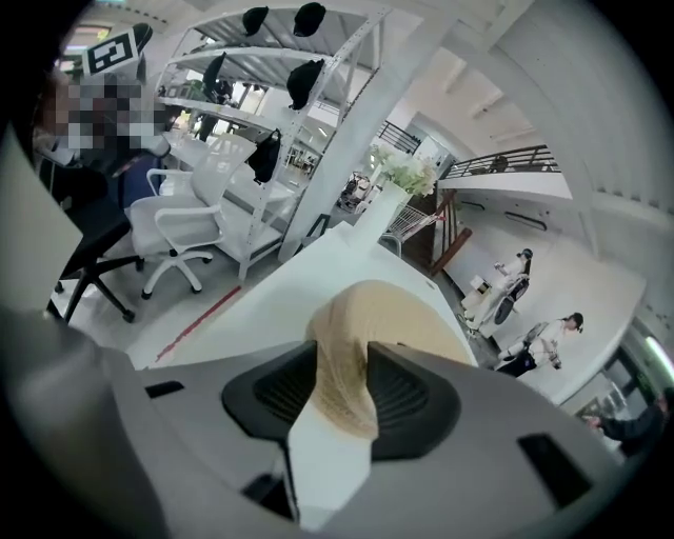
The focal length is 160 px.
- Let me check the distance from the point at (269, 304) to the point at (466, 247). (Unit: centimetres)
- 492.3cm.
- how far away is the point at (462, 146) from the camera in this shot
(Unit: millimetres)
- 3967mm.
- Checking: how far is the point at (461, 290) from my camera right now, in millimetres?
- 3299mm.
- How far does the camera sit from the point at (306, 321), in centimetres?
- 20.1cm.
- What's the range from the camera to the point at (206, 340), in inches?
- 4.6in.
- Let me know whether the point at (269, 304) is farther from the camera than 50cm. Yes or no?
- No.
